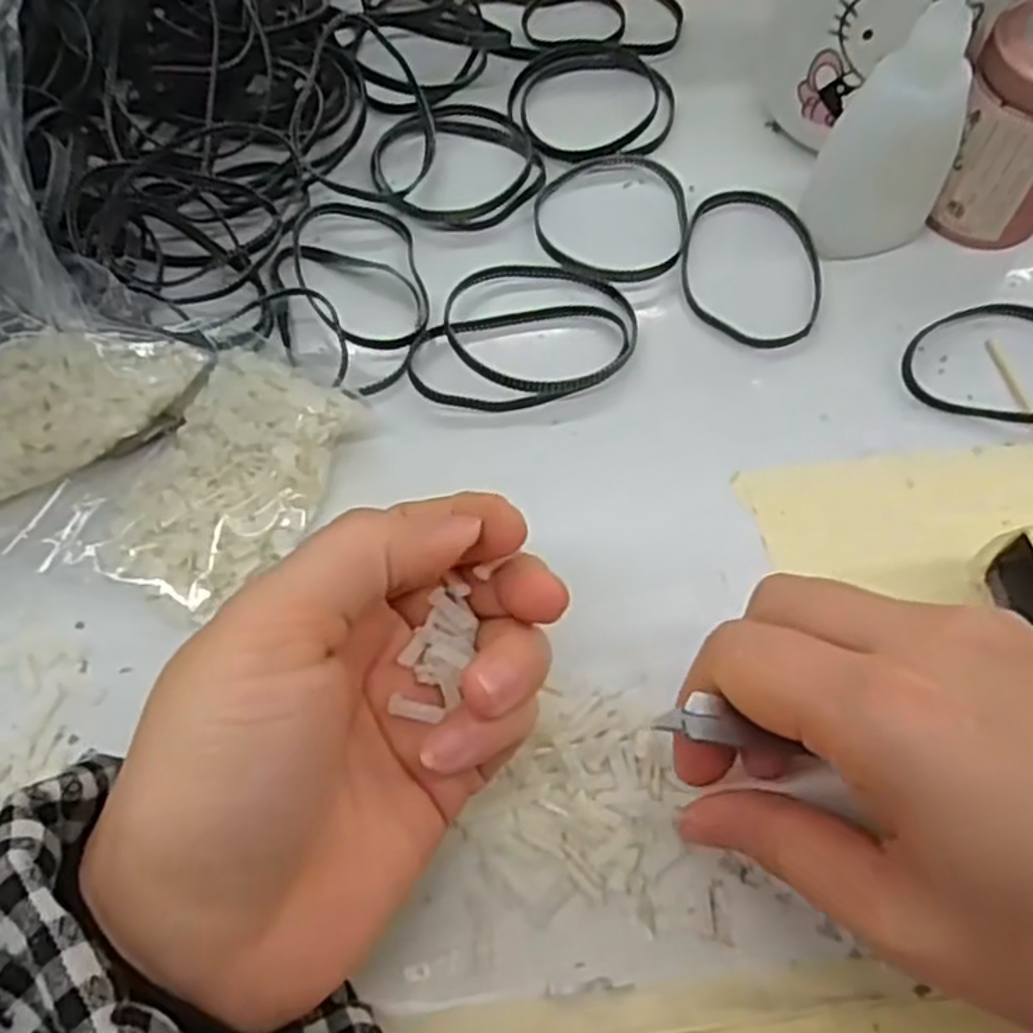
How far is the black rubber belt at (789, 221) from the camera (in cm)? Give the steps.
Edge pixels: (750, 190), (751, 348)
Physical size ≈ 5.5 cm
Size in pixels = √((751 - 750)² + (348 - 190)²) = 158 px
Focal length ≈ 880 px
Depth = focal length · physical size / size in pixels = 880 · 5.5 / 158 = 30.6 cm
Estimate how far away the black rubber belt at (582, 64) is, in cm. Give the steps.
Edge pixels: (507, 104), (675, 104)
Physical size ≈ 6.6 cm
Size in pixels = 675 - 507 = 168 px
Depth = focal length · physical size / size in pixels = 880 · 6.6 / 168 = 34.6 cm
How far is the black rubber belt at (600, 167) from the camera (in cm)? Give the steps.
Edge pixels: (533, 218), (687, 218)
Physical size ≈ 5.6 cm
Size in pixels = 687 - 533 = 154 px
Depth = focal length · physical size / size in pixels = 880 · 5.6 / 154 = 32.0 cm
